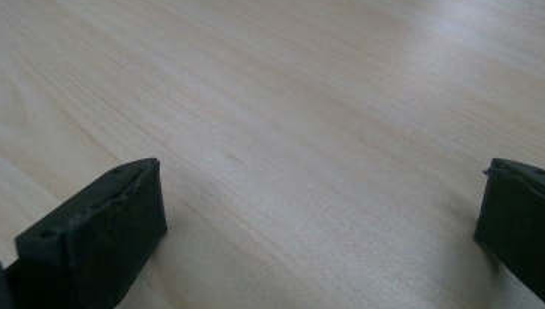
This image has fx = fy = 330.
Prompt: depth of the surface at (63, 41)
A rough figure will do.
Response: 14 cm

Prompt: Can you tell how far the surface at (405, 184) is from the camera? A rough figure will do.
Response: 10 cm

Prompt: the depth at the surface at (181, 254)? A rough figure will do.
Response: 10 cm

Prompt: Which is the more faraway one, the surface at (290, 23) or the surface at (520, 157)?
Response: the surface at (290, 23)

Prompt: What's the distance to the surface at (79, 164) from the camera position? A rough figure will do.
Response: 11 cm

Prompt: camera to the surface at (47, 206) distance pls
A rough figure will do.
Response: 11 cm

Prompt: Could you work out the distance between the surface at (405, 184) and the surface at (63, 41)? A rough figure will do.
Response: 15 cm

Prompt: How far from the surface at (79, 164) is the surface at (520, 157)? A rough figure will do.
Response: 15 cm

